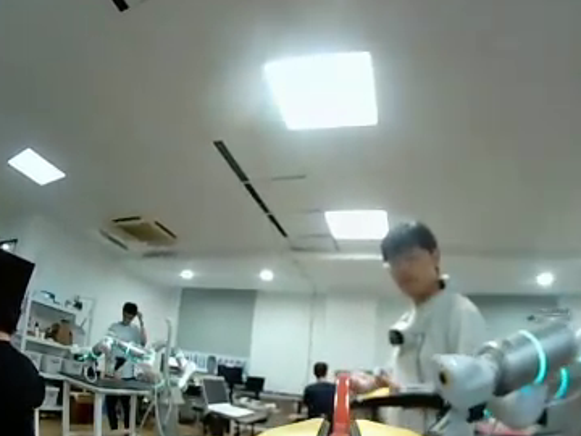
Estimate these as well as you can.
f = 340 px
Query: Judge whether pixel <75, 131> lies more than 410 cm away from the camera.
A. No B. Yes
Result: A
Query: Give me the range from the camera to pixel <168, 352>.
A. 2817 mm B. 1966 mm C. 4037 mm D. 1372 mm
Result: A
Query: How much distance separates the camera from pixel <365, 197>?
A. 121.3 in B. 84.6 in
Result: A
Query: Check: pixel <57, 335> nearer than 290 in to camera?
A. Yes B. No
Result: A
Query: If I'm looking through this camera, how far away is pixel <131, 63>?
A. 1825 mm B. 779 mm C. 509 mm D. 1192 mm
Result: A
